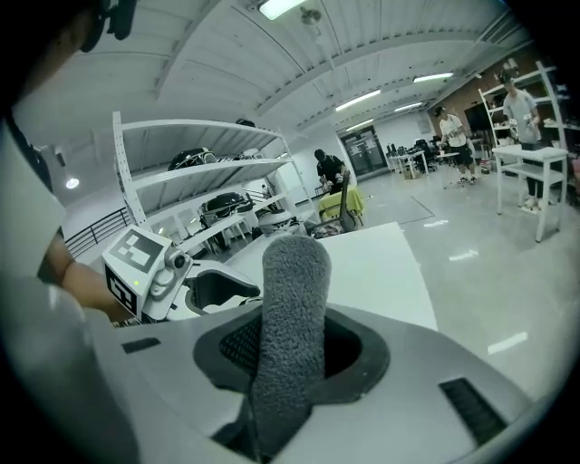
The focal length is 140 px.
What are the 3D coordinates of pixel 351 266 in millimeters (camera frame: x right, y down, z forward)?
(162, 91, 357)

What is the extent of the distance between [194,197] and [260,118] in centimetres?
266.1

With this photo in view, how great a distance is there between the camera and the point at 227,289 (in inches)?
7.57

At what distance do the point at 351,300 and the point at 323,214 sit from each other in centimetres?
147.5

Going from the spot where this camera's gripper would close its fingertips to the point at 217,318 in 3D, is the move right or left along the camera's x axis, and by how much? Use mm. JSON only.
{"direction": "left", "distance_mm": 35}

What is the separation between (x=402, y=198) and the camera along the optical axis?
2449mm

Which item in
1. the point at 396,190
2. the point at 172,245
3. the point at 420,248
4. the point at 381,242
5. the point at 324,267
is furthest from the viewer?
the point at 396,190

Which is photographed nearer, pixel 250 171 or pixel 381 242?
pixel 381 242

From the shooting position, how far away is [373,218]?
2313 mm

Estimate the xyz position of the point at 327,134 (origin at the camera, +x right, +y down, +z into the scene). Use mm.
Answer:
(1346, -3854, 4539)

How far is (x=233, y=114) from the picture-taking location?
1956mm

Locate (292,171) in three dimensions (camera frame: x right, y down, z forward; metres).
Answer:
(-0.020, -2.655, 5.526)

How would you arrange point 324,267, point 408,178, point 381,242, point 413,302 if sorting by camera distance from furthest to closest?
point 408,178 > point 381,242 > point 413,302 > point 324,267

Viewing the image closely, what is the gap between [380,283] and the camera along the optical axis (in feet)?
0.858

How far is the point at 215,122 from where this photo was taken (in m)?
0.904

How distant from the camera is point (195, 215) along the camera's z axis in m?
5.315

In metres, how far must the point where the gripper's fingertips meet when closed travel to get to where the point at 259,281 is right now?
0.445

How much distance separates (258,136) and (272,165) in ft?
1.441

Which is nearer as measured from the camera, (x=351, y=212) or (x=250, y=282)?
(x=250, y=282)

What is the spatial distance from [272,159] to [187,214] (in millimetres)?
5880

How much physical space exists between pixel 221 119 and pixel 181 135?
1.718 m

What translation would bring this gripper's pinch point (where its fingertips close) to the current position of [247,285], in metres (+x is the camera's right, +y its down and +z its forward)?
(-0.060, 0.024, 0.085)

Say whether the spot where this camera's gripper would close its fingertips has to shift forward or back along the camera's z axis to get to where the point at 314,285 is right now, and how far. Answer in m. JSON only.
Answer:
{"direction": "back", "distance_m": 0.034}

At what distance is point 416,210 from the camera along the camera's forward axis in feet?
5.938

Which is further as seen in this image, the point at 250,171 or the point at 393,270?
the point at 250,171

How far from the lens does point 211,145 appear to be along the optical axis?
3.973ft

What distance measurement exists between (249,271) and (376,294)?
0.554 meters
